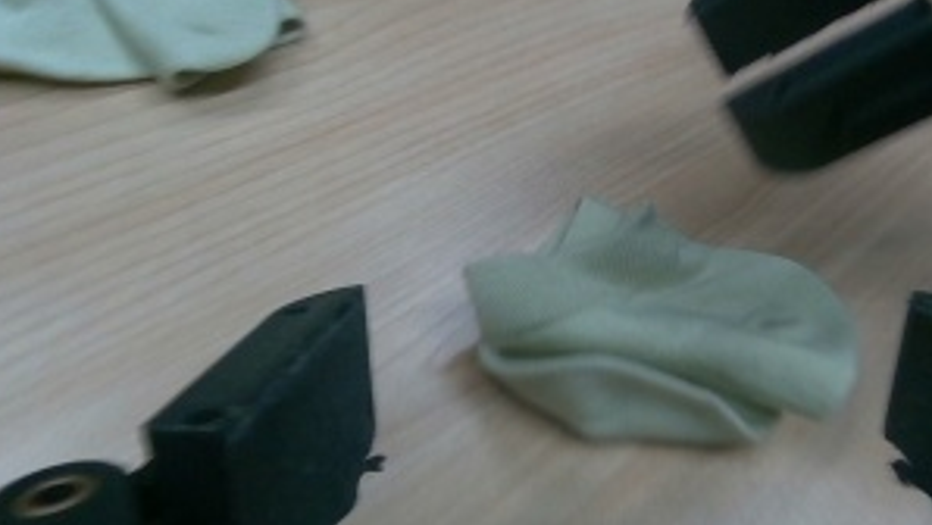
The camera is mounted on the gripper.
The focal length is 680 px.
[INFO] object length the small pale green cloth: 9.6 centimetres
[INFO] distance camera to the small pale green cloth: 16.0 centimetres
